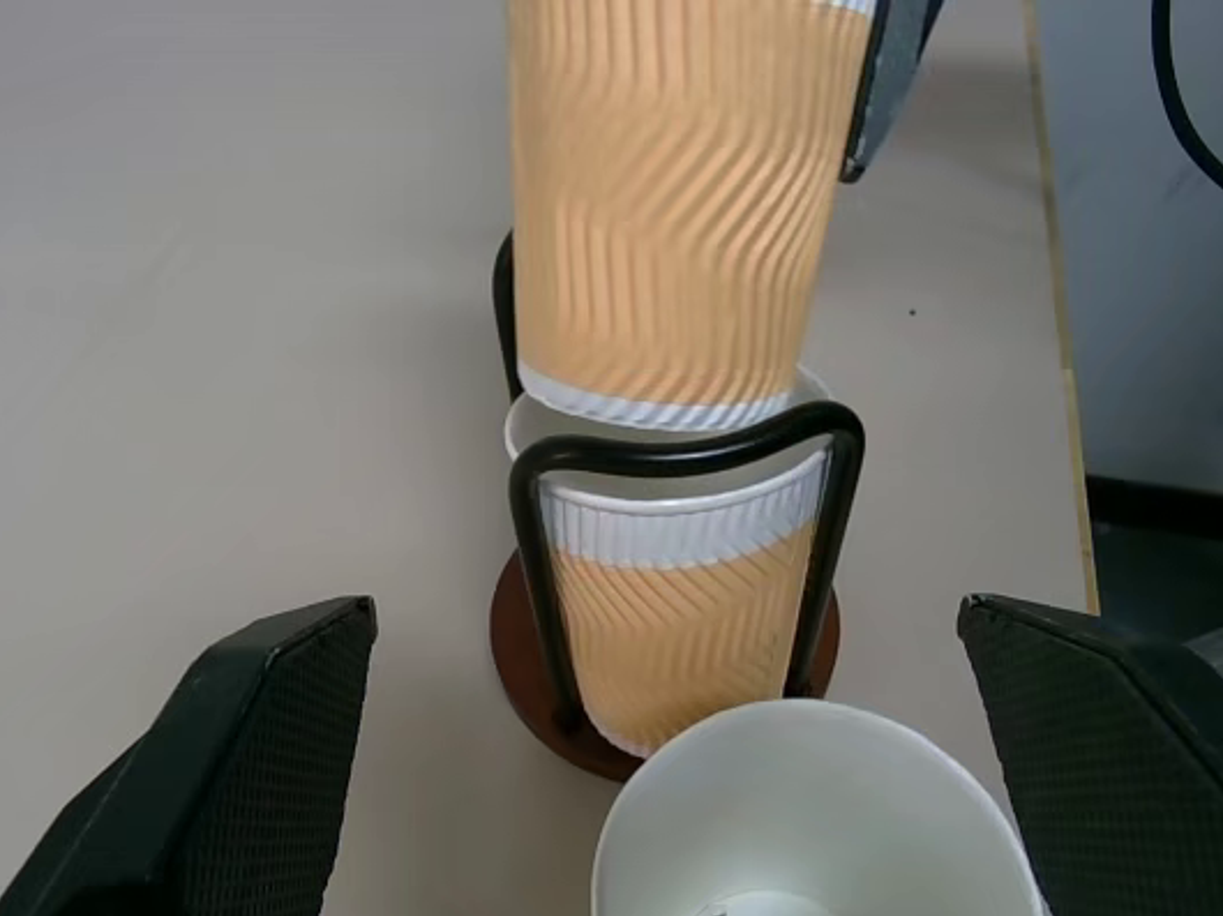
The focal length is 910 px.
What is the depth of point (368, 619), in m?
0.103
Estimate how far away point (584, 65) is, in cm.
13.2
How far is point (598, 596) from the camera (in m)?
0.192
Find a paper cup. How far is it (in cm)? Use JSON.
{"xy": [679, 128], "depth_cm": 13.3}
